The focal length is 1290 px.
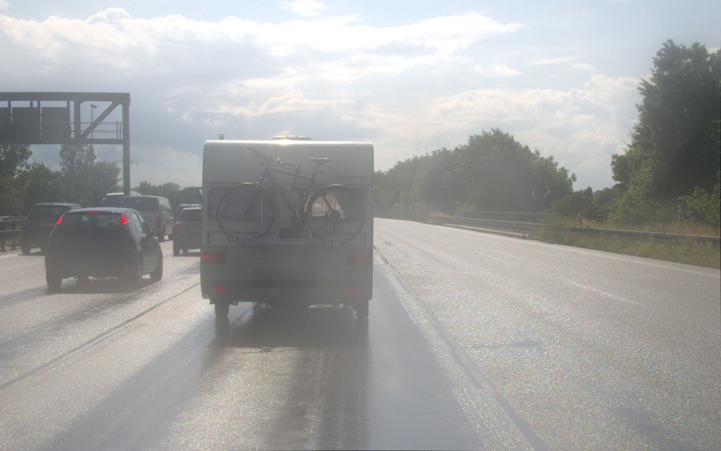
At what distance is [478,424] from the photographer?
353 inches

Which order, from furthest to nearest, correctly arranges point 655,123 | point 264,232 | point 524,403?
point 655,123
point 264,232
point 524,403

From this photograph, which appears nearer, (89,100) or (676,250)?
(676,250)

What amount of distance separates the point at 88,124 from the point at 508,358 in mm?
63492

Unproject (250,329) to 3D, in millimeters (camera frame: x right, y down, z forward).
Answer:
(-1334, 1338, 15925)

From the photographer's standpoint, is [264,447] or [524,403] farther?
[524,403]

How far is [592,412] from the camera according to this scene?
31.6 feet

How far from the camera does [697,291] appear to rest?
78.8 ft

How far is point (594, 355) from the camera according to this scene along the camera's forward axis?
1345cm

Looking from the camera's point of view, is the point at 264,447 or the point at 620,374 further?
the point at 620,374

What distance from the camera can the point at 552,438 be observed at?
861cm

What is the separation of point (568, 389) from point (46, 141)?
66.1 m

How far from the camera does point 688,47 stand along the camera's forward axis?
185 feet

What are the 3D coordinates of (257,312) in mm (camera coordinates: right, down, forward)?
(-1225, 1115, 15723)

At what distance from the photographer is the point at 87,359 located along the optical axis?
1268 cm

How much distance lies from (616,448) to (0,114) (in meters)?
69.6

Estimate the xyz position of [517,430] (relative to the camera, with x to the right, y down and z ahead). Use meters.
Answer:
(1.10, 1.44, 8.88)

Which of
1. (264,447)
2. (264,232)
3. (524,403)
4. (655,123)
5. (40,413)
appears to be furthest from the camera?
(655,123)

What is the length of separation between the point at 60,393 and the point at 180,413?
1.41m

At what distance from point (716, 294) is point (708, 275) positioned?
7.21m

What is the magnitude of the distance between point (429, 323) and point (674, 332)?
3087 millimetres

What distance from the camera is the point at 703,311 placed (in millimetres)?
19094

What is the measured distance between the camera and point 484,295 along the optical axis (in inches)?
863
